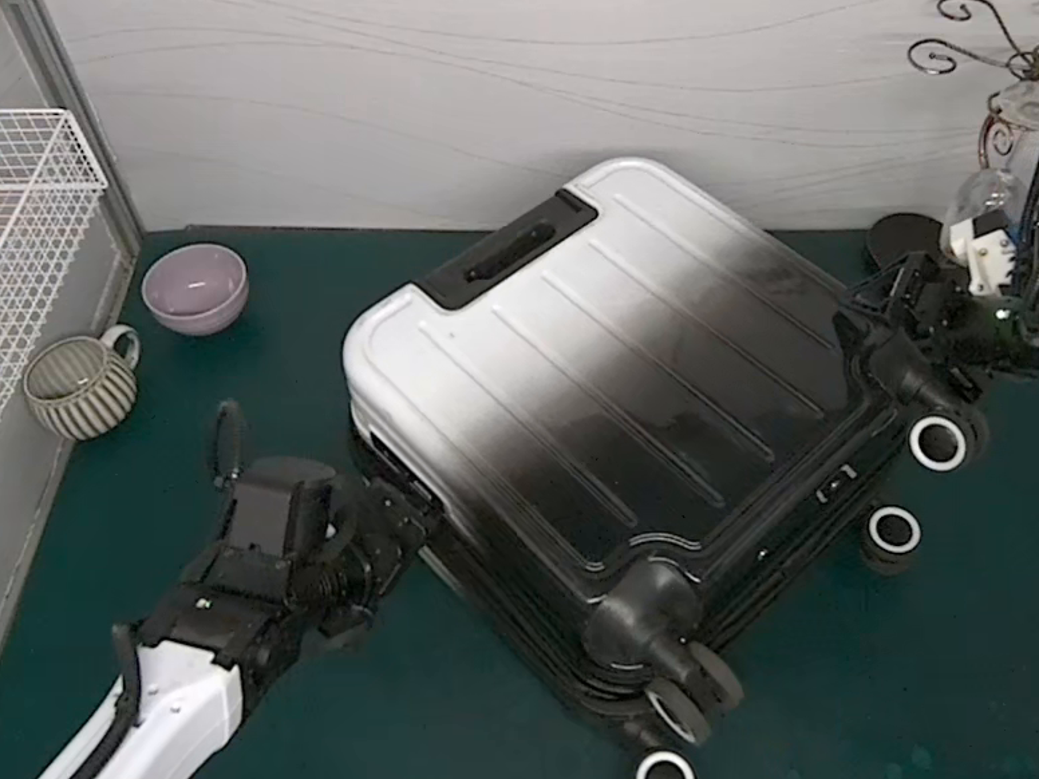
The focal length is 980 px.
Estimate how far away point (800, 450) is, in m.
0.78
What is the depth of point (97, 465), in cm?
102.4
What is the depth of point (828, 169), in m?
1.22
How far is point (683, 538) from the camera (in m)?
0.73
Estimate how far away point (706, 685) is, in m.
0.69
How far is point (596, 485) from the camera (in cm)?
75.4
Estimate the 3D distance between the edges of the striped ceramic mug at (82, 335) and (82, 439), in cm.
12.2
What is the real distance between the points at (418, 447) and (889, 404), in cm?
39.1
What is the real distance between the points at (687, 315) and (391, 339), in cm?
26.0
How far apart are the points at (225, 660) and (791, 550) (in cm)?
46.5
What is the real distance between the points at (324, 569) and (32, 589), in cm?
41.1
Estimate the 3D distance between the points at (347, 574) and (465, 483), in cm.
11.2
